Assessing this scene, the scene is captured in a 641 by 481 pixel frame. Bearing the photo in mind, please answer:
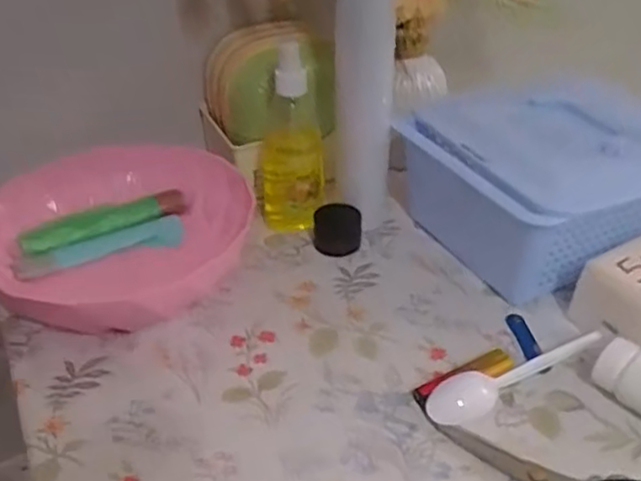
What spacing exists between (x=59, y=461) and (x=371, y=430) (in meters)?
0.211

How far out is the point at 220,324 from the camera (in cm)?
54.6

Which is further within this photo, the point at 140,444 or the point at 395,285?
the point at 395,285

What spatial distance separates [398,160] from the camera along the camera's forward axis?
0.726m

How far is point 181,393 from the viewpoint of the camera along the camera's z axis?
490 millimetres

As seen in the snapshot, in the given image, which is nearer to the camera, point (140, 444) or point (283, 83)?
point (140, 444)

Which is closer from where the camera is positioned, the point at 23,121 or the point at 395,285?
the point at 23,121

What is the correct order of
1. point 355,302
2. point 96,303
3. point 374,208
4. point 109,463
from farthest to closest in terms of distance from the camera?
point 374,208 > point 355,302 > point 96,303 > point 109,463

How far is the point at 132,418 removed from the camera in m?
0.473

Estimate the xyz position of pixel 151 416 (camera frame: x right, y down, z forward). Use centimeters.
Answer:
(-12.0, 12.5, 47.5)

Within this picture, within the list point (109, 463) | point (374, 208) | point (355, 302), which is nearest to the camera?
point (109, 463)

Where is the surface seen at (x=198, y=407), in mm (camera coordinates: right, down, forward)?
(-88, 120, 479)

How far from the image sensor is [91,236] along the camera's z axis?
628 mm

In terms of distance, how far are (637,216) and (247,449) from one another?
0.368 metres

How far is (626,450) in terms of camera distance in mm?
446

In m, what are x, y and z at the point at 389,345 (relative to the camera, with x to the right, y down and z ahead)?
(0.054, 0.082, 0.524)

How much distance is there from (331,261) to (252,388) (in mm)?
159

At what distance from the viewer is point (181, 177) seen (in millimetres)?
694

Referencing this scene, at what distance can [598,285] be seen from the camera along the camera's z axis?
1.652 feet

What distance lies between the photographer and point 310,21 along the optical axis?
744mm

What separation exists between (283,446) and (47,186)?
0.414 meters

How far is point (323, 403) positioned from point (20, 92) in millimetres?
317

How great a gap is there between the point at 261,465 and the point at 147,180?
371mm
